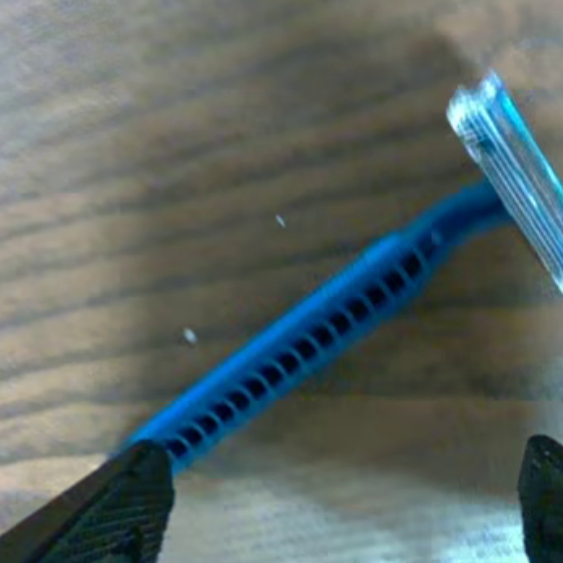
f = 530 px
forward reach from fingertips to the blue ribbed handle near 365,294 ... 2.5 cm
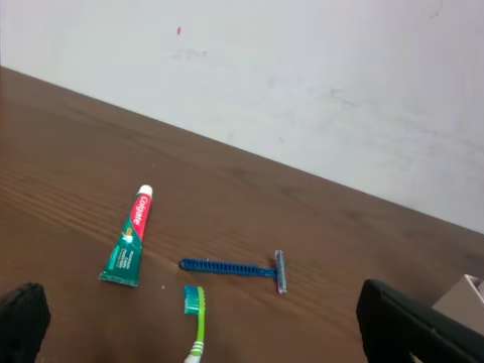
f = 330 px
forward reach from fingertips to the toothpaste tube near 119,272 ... 15.9 cm
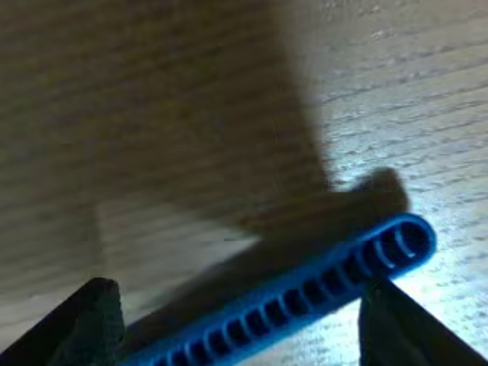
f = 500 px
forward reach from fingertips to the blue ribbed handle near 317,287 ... 0.6 cm
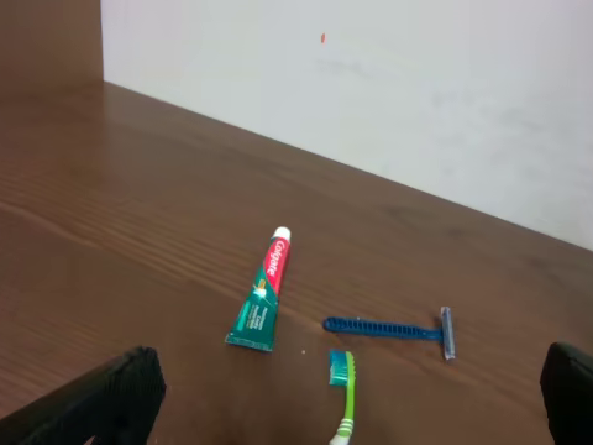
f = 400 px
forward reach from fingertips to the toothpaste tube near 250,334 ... 15.9 cm
